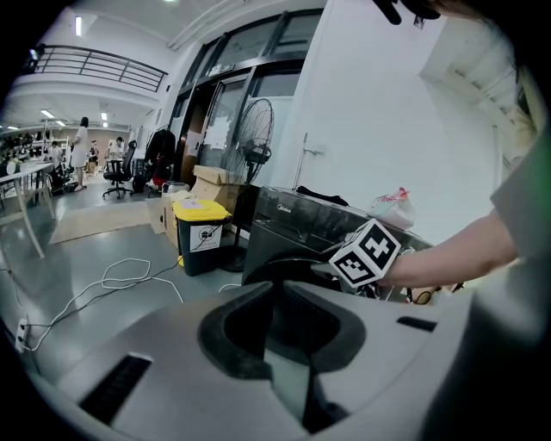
**Question:** What's the depth to the point at column 359, row 232? A rough figure will do.
**Answer:** 0.18 m

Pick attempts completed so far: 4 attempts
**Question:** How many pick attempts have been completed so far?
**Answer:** So far, 4 pick attempts have been completed.

**Question:** Which has the larger depth value, the machine at pixel column 293, row 228 or the fan at pixel column 255, row 146?
**Answer:** the fan

**Question:** Which of the point at column 232, row 223 and the point at column 162, row 240 is the camera farther from?
**Answer:** the point at column 232, row 223

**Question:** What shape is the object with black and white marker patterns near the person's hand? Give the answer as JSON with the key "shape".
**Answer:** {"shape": "cube"}

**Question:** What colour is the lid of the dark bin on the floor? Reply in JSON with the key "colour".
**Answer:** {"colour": "yellow"}

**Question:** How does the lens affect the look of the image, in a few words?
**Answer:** Wide-angle distortion with dark corners

**Question:** How far do you reckon the machine at pixel column 293, row 228 is from the fan at pixel column 255, row 146? A rough figure will do.
**Answer:** 0.81 m

